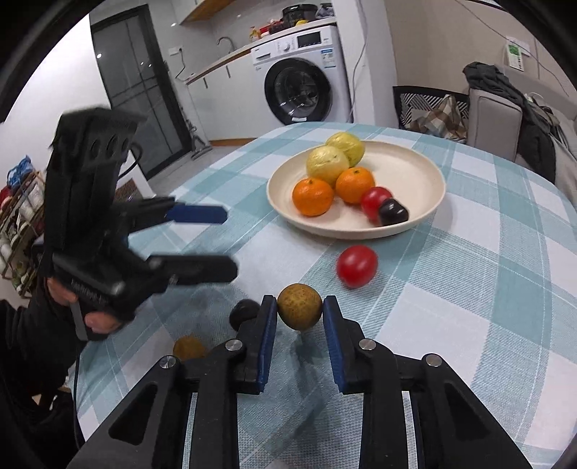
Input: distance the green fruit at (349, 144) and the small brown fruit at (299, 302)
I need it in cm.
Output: 21.1
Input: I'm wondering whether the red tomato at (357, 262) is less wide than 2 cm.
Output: nope
